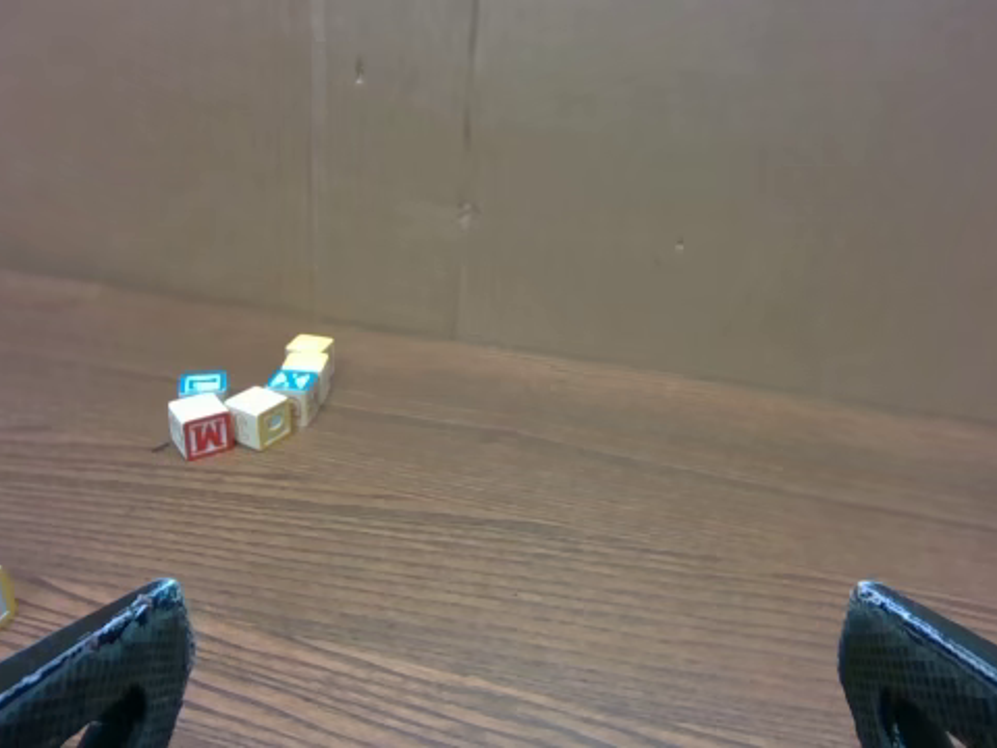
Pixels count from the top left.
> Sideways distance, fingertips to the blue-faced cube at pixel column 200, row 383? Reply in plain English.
Relative to the jaws, the side-to-side position of the blue-faced cube at pixel column 200, row 383 is 21.8 cm to the left.
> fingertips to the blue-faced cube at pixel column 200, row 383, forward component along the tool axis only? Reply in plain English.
The forward distance from the fingertips along the tool axis to the blue-faced cube at pixel column 200, row 383 is 34.8 cm.
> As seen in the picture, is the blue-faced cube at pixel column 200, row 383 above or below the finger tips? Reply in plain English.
In the picture, the blue-faced cube at pixel column 200, row 383 is above the finger tips.
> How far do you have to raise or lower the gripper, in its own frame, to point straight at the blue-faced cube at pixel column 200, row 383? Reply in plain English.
In the gripper's frame, the vertical correction needed to align with the blue-faced cube at pixel column 200, row 383 is 13.0 cm down.
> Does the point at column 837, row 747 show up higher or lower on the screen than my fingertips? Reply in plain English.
In the image, the point at column 837, row 747 appears lower than the fingertips.
